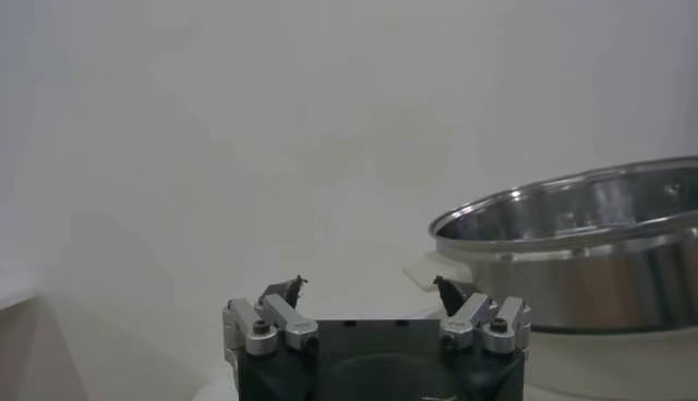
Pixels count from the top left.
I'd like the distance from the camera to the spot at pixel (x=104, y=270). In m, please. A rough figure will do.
About 0.64 meters.
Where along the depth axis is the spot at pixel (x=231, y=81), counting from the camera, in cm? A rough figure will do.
About 62 centimeters.
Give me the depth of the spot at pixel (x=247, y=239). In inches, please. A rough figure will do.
About 26 inches.
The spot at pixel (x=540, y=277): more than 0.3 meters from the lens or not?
No.
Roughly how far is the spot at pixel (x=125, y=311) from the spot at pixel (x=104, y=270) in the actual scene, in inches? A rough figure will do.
About 3 inches.
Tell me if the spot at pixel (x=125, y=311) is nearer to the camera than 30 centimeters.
No.
